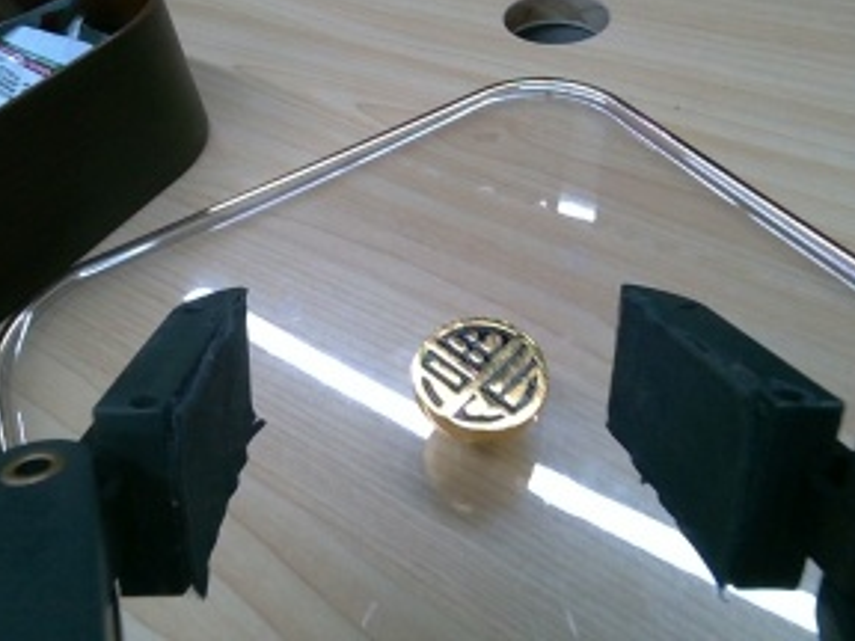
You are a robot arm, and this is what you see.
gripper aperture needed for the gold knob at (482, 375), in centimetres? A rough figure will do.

Around 3 centimetres across.

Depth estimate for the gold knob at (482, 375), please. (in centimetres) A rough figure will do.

Roughly 16 centimetres.

